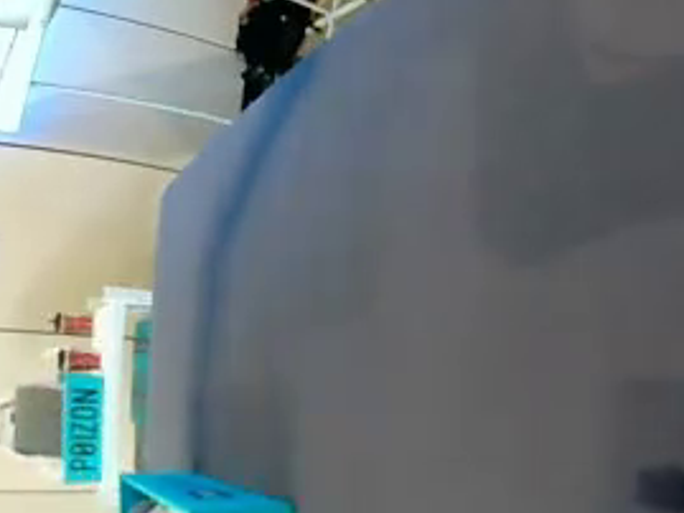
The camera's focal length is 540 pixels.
Give me the range from the camera to point x=530, y=354.
39.2 cm
Estimate the distance from the camera to point x=191, y=92.
262.7 cm
point x=153, y=405 further than 200 cm from cam
No
the depth at point x=372, y=97?
62.8 cm
